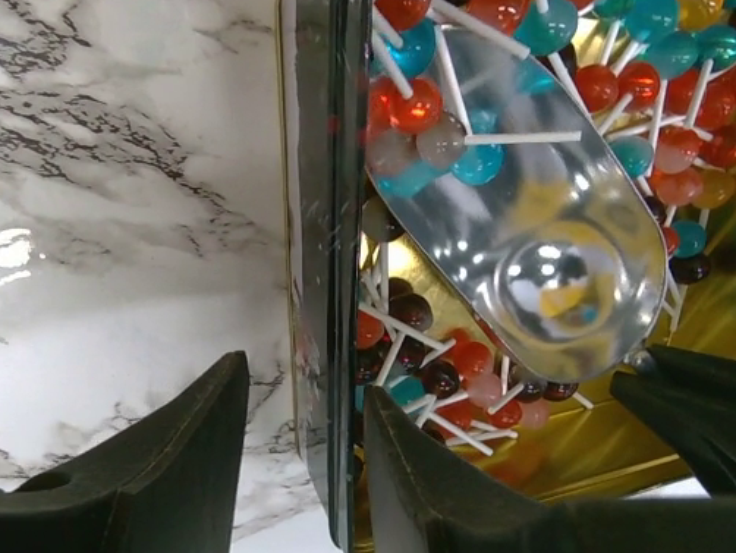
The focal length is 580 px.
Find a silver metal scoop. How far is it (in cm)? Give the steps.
Pixel: (552, 248)
Endpoints: (440, 273), (599, 137)
Span in the image = sqrt((599 - 440)^2 + (273 - 137)^2) = 209 px
Real span: about 5.4 cm
Distance from the camera = focal length * real span / span in the image = 580 * 5.4 / 209 = 15.0 cm
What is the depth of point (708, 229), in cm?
21.8
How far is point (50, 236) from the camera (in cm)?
15.2
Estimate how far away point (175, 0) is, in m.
0.137
